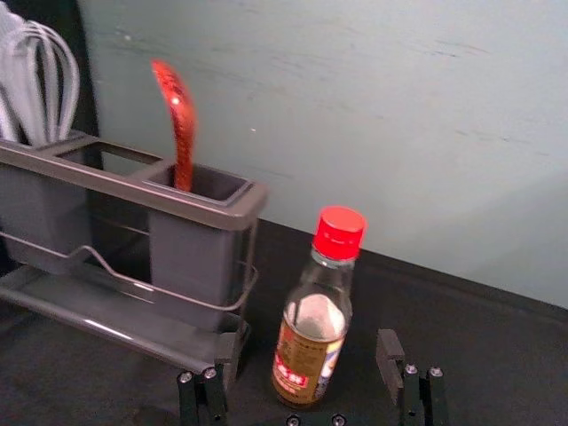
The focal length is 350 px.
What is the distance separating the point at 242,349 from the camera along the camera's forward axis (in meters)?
0.329

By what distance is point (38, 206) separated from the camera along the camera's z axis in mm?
272

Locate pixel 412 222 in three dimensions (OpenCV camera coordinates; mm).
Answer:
(291, 19, 789)

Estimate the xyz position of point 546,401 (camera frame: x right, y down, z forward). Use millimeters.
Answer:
(255, 183, 337)

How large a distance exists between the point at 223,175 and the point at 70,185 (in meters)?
0.134

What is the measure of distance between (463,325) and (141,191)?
0.376 metres

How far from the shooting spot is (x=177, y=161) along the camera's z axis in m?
0.246

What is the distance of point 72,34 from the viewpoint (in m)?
0.775

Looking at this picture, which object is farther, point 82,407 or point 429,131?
point 429,131

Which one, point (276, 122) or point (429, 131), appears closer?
point (429, 131)

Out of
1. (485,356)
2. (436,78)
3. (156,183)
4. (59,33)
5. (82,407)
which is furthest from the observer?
(59,33)

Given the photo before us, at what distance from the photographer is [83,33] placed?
0.795 m

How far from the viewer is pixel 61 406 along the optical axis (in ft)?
0.857

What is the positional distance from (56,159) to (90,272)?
6.18 inches

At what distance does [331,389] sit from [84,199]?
0.908 ft

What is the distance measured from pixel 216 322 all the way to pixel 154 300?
0.185 feet

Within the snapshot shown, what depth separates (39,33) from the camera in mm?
236

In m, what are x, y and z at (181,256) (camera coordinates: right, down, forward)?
(-0.074, 0.031, 0.253)

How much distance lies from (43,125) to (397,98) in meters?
0.606

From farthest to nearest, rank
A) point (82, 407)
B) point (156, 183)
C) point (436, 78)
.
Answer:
point (436, 78) > point (82, 407) > point (156, 183)

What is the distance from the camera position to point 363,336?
36.6cm

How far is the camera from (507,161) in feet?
2.226

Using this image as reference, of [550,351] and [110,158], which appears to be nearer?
[550,351]
